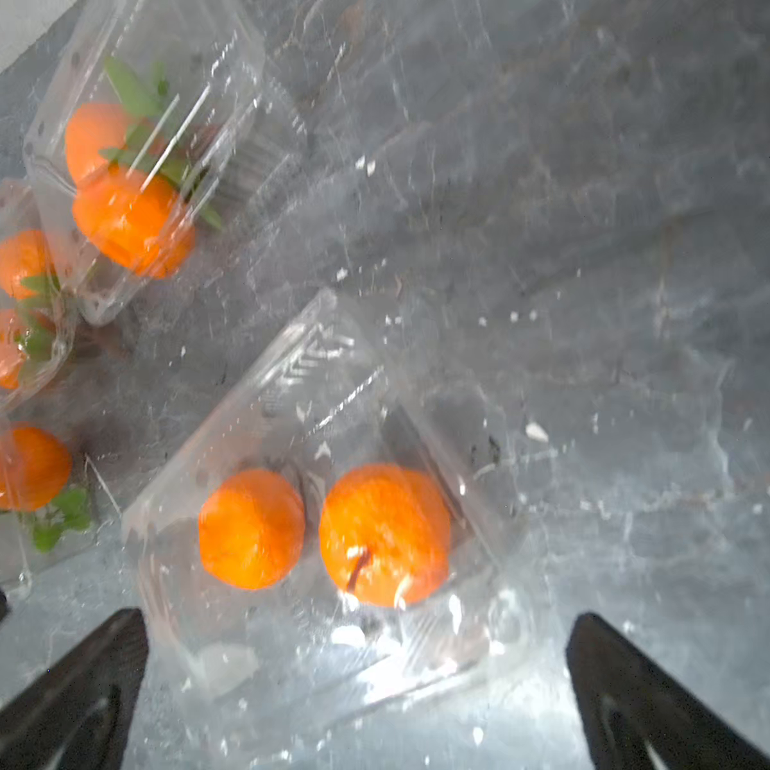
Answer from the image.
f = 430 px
the container @ (289,656) measured width = 7.5 in
the orange @ (250,530) depth from viewpoint = 8.4 in
measured depth of the container @ (289,656) = 9.8 in
the orange @ (250,530) aperture needed = 2.2 in
